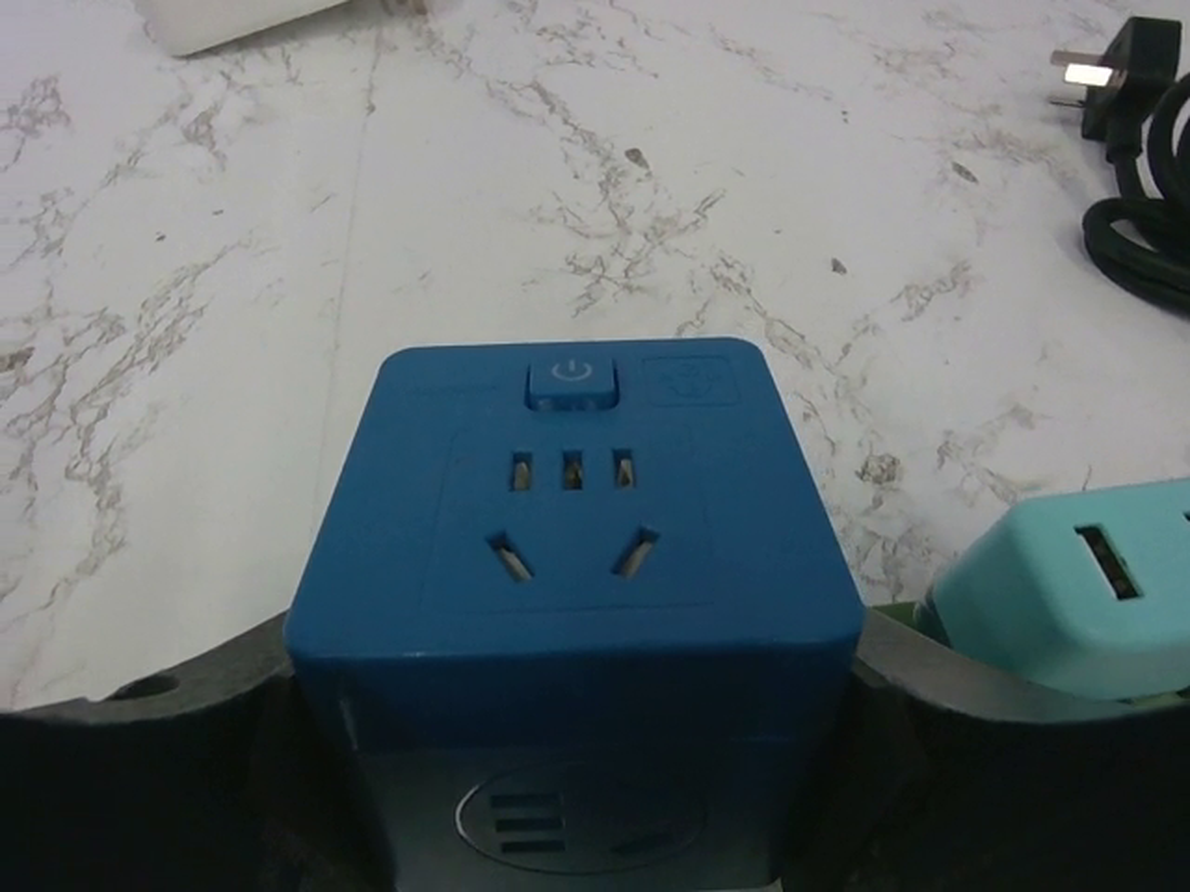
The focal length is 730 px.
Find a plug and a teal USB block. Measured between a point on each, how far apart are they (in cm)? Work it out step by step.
Plug: at (577, 617), depth ≈ 7.5 cm
Teal USB block: at (1068, 595), depth ≈ 10.6 cm
Offset in the image plane ≈ 7.2 cm
Depth offset = 10.6 - 7.5 = 3.1 cm
Straight-line distance = √(offset in the image plane² + depth offset²) = √(7.2² + 3.1²) = 7.8 cm
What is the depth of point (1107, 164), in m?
0.28
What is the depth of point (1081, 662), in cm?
10.5
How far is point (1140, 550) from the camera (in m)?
0.11
